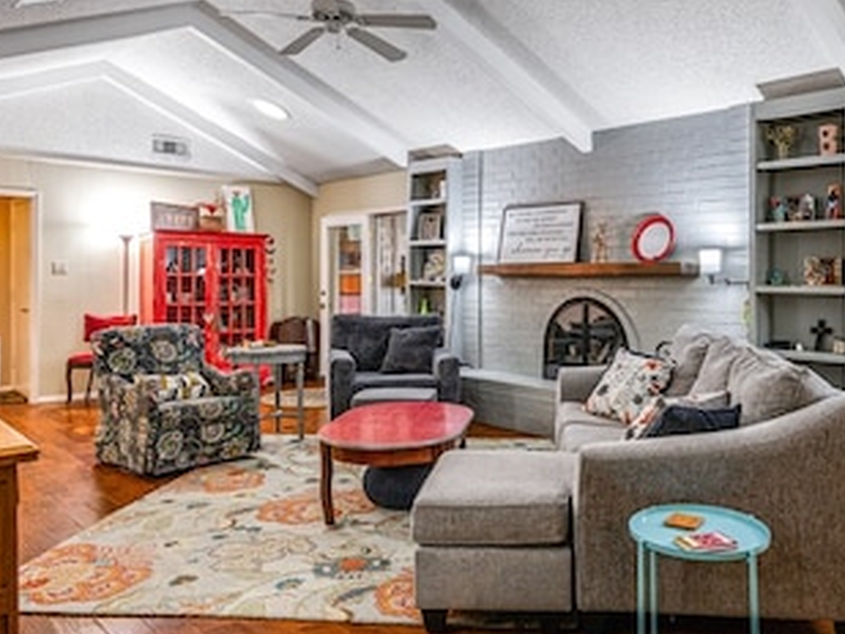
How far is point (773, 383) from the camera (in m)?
2.754
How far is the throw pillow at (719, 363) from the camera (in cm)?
377.3
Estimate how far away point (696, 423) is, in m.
2.645
